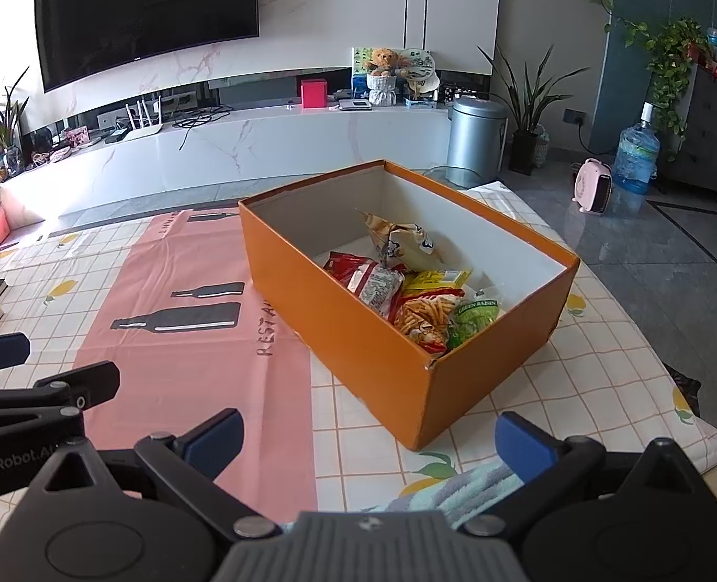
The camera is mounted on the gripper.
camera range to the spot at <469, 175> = 1.74 m.
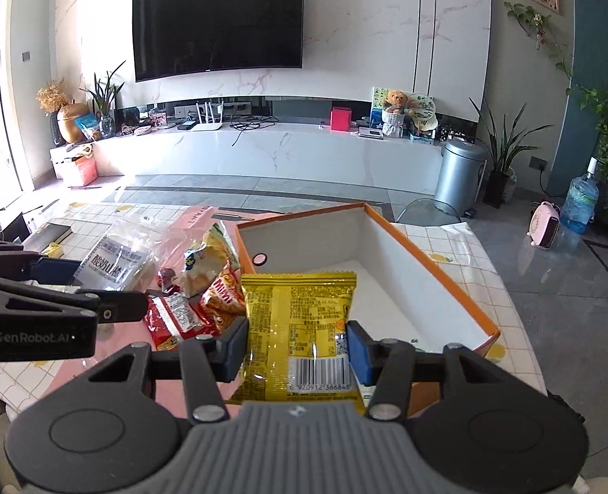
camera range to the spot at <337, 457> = 0.05 m.
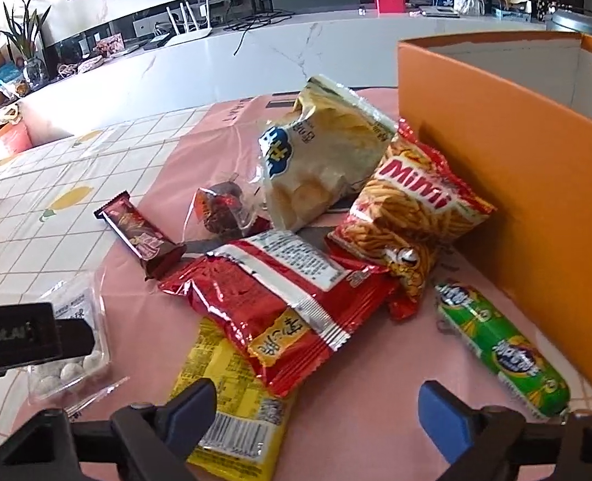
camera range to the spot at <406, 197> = 0.21 m.
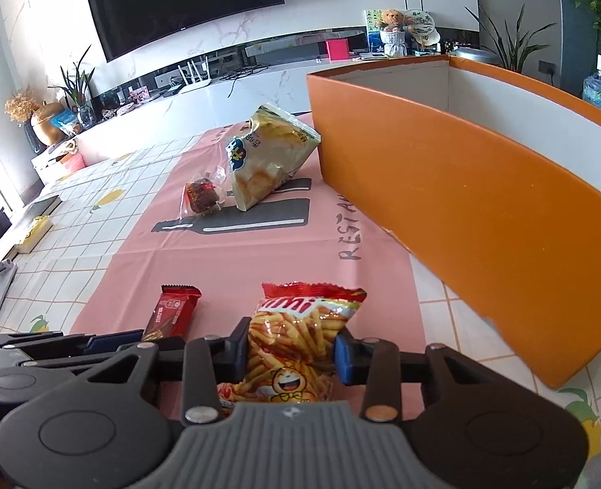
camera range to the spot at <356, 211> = 0.28 m.
